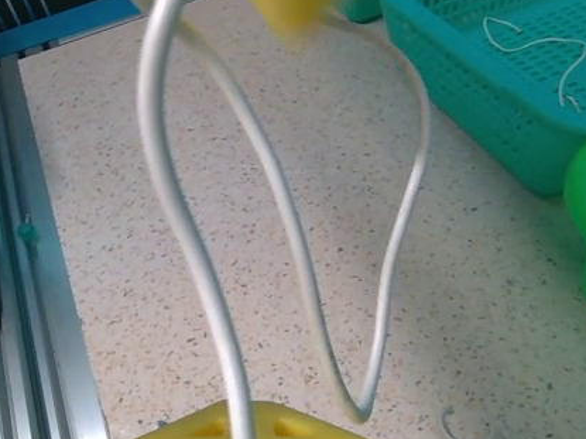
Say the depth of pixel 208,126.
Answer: 492 mm
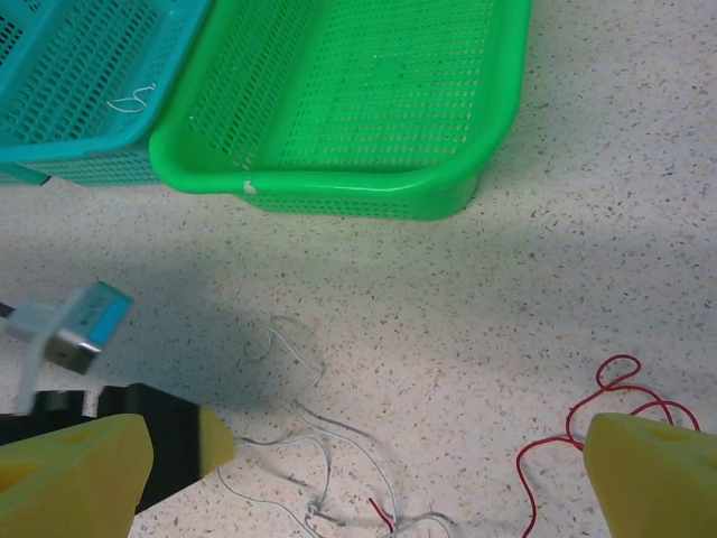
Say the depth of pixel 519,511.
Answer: 237 mm
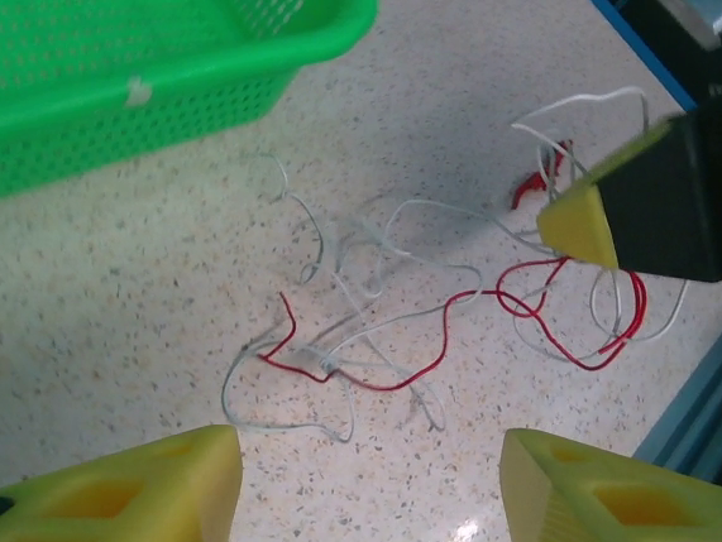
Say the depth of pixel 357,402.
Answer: 261 mm
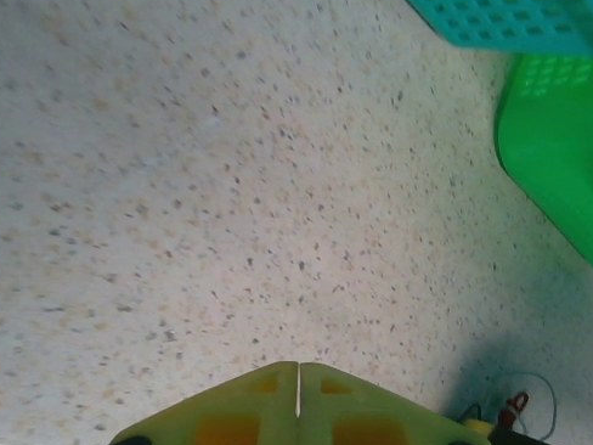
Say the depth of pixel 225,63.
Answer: 191 mm
